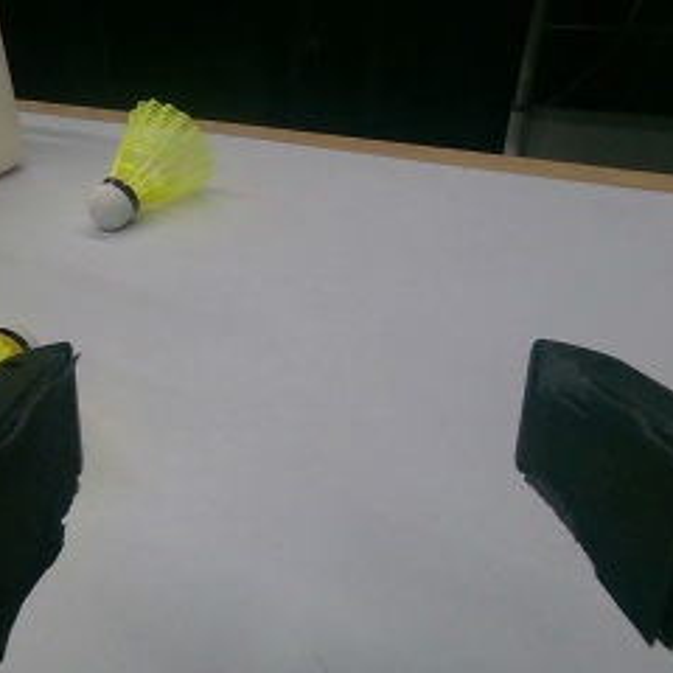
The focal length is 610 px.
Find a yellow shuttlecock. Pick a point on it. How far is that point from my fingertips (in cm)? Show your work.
Where the fingertips would meet: at (296, 371), depth ≈ 11.2 cm
Yellow shuttlecock: at (161, 172), depth ≈ 37.5 cm
Forward = object depth − fingertip depth = 37.5 − 11.2 = 26.3 cm
Right of the fingertips ≈ -6.3 cm
Down from the fingertips ≈ -10.7 cm
Straight-line distance = √(forward² + right² + down²) = √(26.3² + (-6.3)² + (-10.7)²) = 29.1 cm
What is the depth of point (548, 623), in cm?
15.3
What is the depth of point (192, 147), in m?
0.38
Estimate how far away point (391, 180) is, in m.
0.42
